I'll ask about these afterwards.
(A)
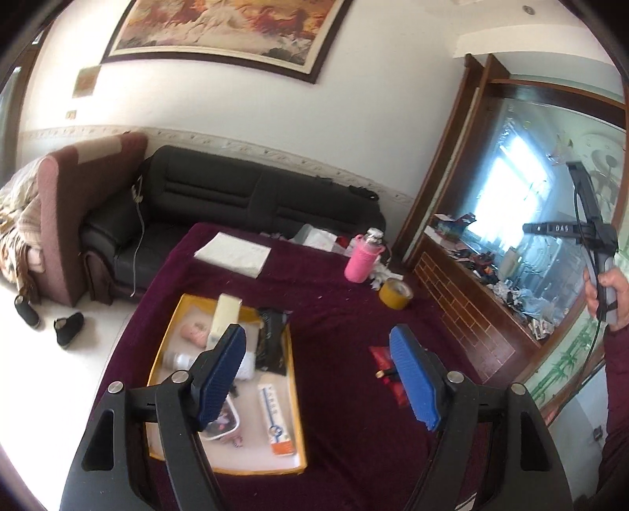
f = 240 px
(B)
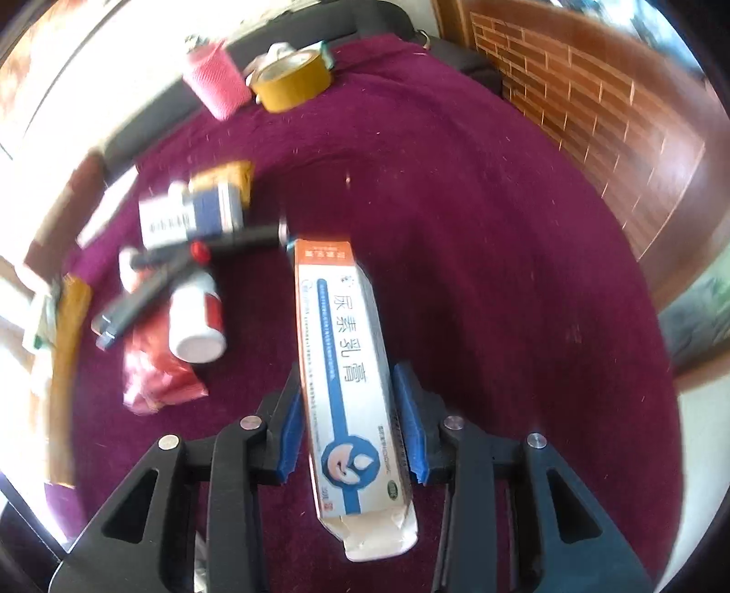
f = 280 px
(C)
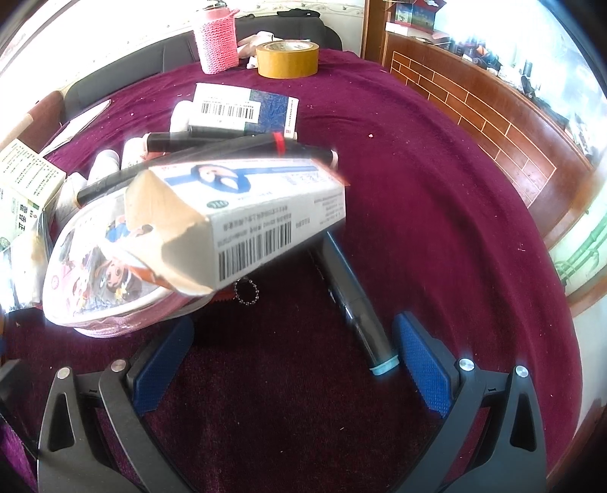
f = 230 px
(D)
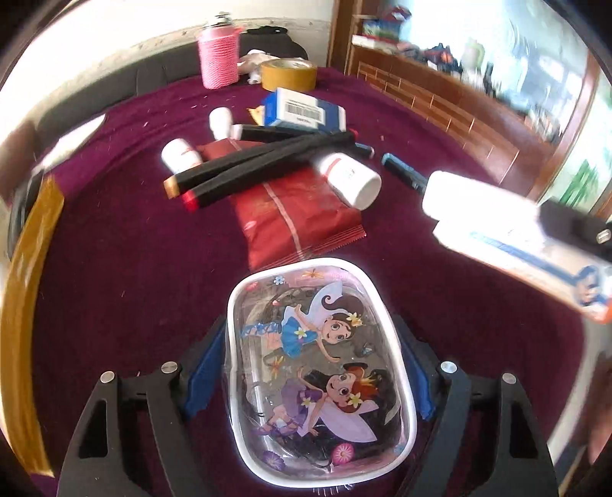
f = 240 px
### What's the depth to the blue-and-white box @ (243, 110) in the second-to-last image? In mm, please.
136

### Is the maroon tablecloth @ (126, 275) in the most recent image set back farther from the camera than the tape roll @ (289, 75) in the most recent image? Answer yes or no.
no

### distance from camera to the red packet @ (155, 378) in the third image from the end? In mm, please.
147

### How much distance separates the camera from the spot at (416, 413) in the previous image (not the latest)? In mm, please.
80

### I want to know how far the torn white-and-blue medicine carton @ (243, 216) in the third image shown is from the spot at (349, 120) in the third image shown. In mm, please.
205

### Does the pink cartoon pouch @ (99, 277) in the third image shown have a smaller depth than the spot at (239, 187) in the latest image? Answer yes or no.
yes

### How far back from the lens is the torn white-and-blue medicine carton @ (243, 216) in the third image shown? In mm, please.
65

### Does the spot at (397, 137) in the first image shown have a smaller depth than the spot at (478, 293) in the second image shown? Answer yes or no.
no

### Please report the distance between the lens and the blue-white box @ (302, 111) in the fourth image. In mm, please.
186

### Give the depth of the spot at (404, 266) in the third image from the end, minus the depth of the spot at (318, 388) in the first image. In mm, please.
-258

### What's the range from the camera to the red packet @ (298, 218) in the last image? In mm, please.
146

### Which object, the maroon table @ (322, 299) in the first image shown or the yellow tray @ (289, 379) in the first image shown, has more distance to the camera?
maroon table

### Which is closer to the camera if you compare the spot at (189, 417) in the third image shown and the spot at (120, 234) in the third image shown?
spot at (120, 234) in the third image shown

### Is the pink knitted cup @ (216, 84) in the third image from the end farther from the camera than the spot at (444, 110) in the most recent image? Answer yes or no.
no

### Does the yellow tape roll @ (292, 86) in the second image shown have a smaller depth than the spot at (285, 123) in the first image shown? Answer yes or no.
yes

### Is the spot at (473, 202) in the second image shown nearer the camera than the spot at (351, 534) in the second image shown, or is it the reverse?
spot at (351, 534) in the second image shown

